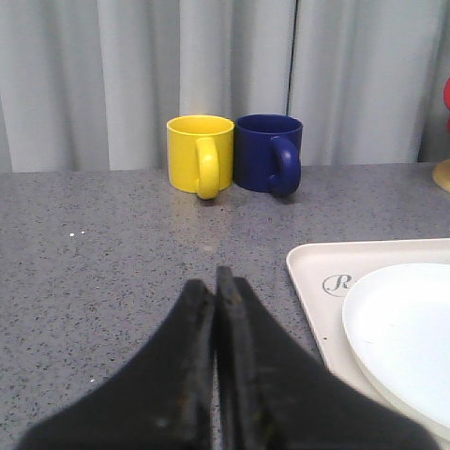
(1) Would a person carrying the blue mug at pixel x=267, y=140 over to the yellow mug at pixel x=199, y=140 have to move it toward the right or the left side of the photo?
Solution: left
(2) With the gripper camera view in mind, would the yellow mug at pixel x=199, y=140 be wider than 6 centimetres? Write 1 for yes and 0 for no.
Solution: 1
